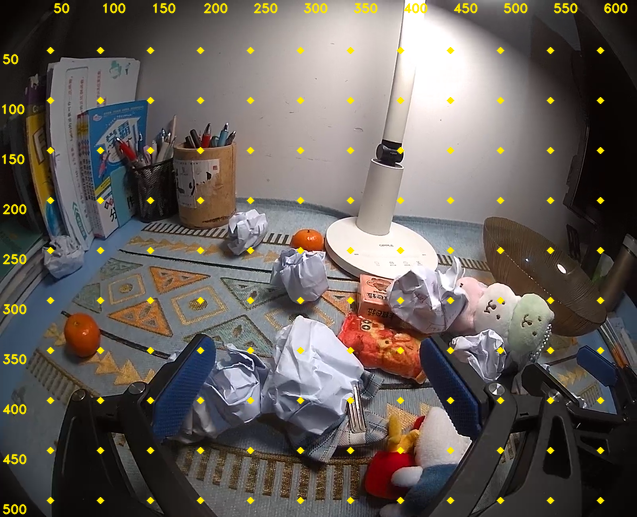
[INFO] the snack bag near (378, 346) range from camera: 0.181 m
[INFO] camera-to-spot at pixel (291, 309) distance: 0.233 m
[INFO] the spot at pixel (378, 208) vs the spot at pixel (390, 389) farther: The spot at pixel (378, 208)
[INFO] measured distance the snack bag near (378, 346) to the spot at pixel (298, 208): 0.293 m
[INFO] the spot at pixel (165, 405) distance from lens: 0.060 m
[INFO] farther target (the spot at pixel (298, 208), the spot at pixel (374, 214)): The spot at pixel (298, 208)
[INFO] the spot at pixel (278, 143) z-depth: 0.353 m
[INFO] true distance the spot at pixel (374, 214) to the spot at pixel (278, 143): 0.189 m
